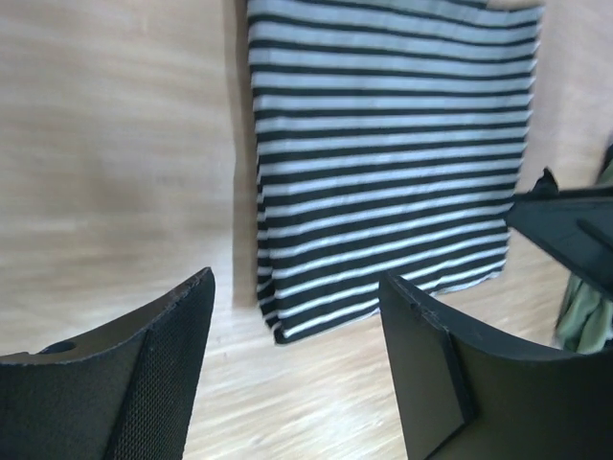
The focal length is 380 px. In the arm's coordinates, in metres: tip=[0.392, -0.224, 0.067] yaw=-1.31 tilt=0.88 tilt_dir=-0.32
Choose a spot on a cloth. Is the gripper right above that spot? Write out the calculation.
Cloth: pixel (390, 107)
Where the gripper would land: (241, 252)
Gap right in the picture ≈ 0.090 m
Gap up in the picture ≈ 0.077 m
Picture right, in the arm's axes = (cos(yaw), sin(yaw)) = (cos(-1.31), sin(-1.31)) = (0.258, -0.966)
Picture up, in the arm's axes = (-sin(yaw), cos(yaw)) = (0.966, 0.258)
Move = gap right × picture right + gap up × picture up = 0.090 × (0.258, -0.966) + 0.077 × (0.966, 0.258) = (0.098, -0.067) m
Target = tip + move = (0.392, -0.224) + (0.098, -0.067) = (0.490, -0.291) m
Distance to move = √(0.098² + (-0.067)²) = 0.119 m
Lined up (within 0.02 m)? 0.119 ≥ 0.02, so no
